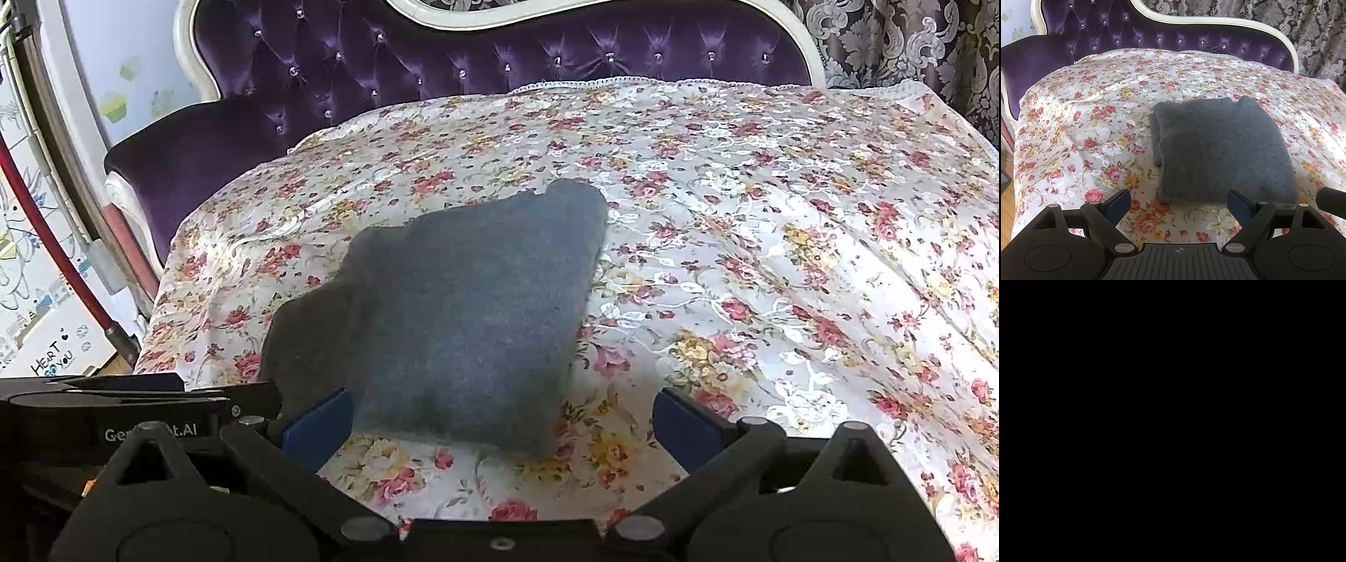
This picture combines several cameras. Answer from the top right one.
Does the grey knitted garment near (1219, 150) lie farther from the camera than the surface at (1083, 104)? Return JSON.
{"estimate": false}

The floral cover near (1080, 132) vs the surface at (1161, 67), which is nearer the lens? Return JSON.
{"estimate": "floral cover near (1080, 132)"}

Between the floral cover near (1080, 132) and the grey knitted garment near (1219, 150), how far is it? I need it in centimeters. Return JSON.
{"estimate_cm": 23.0}

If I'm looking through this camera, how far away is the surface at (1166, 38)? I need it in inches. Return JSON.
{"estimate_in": 28.6}

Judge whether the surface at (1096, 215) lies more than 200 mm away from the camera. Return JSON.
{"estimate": false}

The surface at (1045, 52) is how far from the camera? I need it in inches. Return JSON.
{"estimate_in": 20.4}

